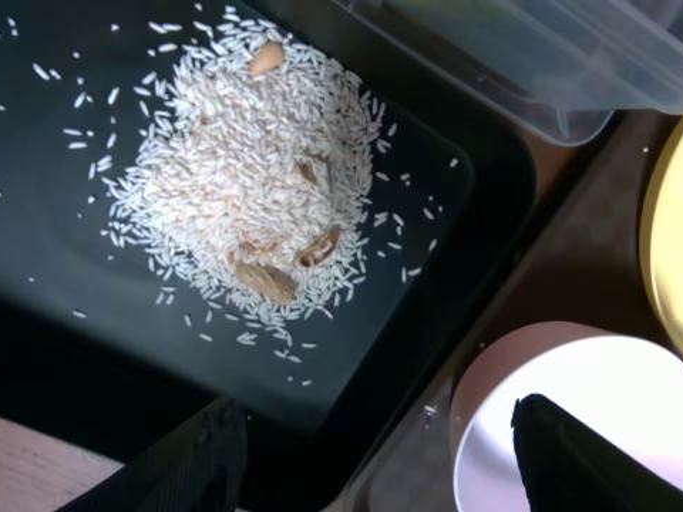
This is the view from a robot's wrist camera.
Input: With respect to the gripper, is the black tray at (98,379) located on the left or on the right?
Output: left
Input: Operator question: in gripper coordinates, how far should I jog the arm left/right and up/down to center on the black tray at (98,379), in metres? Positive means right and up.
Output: (-0.123, -0.066)
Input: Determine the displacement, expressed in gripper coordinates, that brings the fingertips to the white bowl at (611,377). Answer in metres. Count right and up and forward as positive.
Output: (0.117, -0.082, 0.108)
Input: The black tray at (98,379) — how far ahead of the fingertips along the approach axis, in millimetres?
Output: 88
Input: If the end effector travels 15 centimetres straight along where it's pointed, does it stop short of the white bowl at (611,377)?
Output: No
